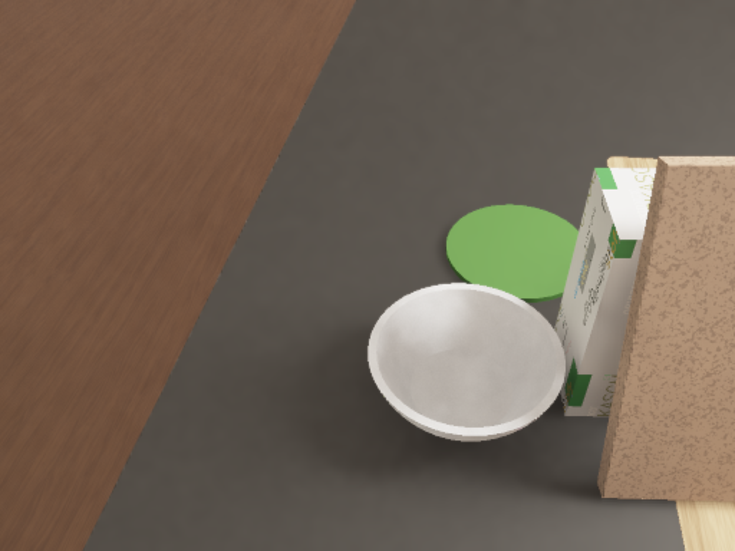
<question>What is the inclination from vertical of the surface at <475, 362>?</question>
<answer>about 90°</answer>
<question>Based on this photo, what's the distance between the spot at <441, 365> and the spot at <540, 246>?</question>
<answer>about 14 cm</answer>
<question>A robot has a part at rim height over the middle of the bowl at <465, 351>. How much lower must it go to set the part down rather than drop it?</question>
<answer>about 3 cm</answer>
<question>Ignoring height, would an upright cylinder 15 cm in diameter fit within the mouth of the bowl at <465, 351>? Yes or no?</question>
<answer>no</answer>
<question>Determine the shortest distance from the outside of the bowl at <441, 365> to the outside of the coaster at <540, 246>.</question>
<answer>about 4 cm</answer>
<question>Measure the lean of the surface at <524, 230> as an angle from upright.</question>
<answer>about 90°</answer>
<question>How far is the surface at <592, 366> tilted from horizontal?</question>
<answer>about 90°</answer>
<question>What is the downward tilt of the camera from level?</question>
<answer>about 44°</answer>
